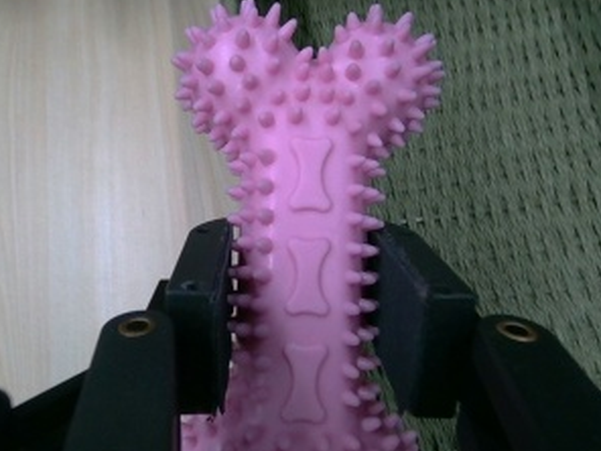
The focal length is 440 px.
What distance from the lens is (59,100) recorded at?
301mm

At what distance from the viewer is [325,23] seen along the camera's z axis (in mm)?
319

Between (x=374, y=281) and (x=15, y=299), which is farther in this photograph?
(x=15, y=299)

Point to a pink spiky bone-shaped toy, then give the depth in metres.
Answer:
[309,210], 0.082 metres

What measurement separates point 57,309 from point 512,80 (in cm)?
33.2

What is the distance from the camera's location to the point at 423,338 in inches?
2.84

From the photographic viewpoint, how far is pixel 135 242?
10.77 inches

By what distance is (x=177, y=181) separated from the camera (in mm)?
286

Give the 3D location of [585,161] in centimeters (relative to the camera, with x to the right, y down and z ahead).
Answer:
(17.8, -4.0, 29.5)

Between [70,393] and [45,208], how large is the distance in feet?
0.847

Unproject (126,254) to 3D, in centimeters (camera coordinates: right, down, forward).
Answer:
(-11.1, 1.9, 27.1)

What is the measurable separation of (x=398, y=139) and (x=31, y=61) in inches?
12.94

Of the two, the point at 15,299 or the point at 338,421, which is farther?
the point at 15,299

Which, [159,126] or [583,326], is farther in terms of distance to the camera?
[159,126]

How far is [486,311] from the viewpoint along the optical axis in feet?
0.869

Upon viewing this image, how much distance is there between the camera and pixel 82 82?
1.002 ft

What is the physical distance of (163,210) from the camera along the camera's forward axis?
0.280 metres

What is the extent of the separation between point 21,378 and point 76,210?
0.355 ft
